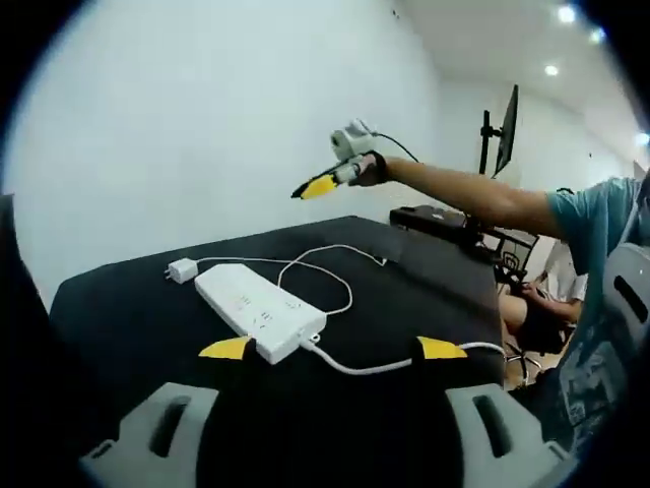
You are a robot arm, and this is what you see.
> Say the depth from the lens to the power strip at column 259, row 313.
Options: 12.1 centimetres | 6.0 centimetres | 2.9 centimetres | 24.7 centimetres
24.7 centimetres
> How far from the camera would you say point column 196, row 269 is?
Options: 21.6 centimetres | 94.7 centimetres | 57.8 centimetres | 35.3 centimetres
35.3 centimetres
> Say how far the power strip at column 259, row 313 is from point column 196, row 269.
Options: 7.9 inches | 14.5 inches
7.9 inches
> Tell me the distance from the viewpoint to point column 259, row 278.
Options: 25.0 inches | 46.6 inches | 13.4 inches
13.4 inches
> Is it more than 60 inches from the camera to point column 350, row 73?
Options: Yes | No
No
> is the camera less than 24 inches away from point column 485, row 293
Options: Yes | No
Yes
